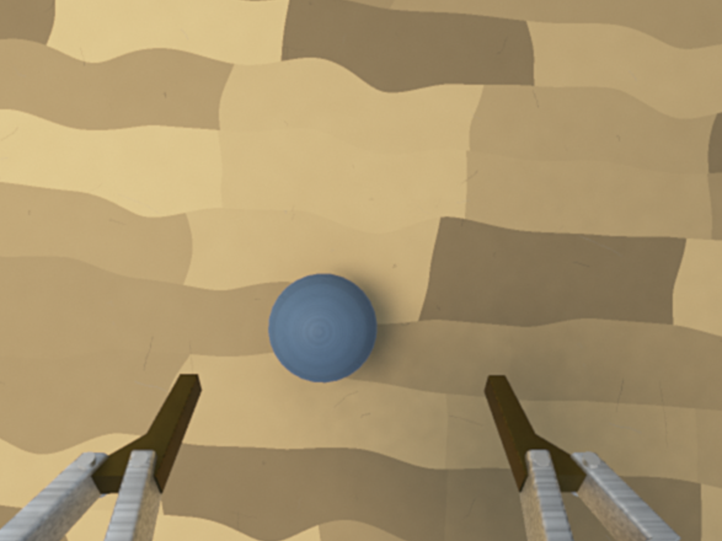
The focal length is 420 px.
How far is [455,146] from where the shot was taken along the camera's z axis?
300 millimetres

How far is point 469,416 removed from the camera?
11.41 inches

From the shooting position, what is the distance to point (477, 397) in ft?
0.95

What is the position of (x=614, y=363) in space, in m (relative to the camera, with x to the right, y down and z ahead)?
(0.178, 0.065, 0.294)

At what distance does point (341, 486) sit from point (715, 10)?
0.44 m

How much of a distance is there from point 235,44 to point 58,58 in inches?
5.02

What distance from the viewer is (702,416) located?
29.3cm

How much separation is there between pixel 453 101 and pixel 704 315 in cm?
23.5

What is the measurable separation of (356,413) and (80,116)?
0.29 metres

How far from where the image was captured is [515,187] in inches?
11.79

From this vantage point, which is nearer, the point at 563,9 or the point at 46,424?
the point at 46,424

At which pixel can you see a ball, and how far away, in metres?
[322,327], 0.225 metres

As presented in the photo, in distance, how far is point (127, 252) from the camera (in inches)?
11.49

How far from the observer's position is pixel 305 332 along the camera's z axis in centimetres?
22.6

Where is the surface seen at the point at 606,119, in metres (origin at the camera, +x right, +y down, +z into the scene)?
(0.179, -0.110, 0.303)

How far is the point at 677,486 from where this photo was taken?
0.951 ft
